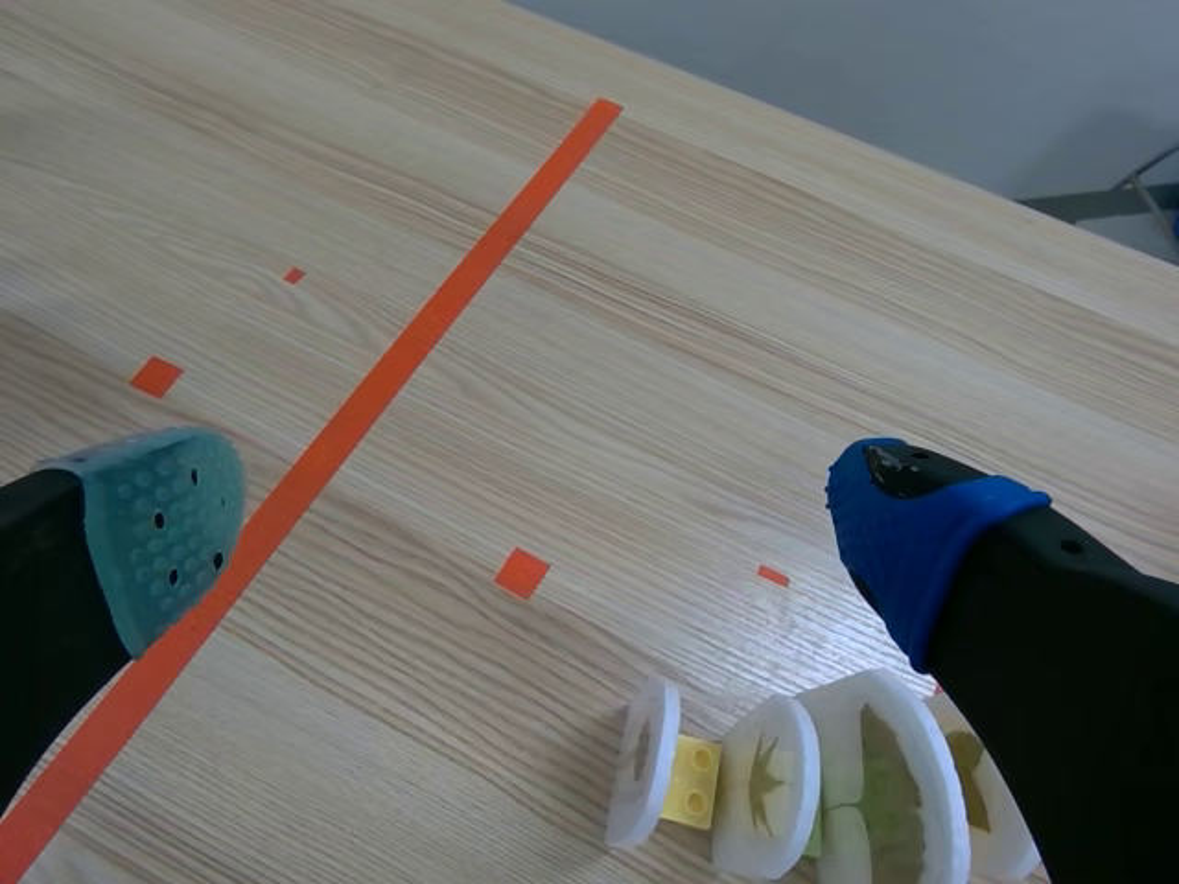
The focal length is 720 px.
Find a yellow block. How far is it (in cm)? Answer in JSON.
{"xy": [689, 802], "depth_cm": 28.2}
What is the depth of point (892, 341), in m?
0.429
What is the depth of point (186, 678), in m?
0.303
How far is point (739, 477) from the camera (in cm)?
37.5
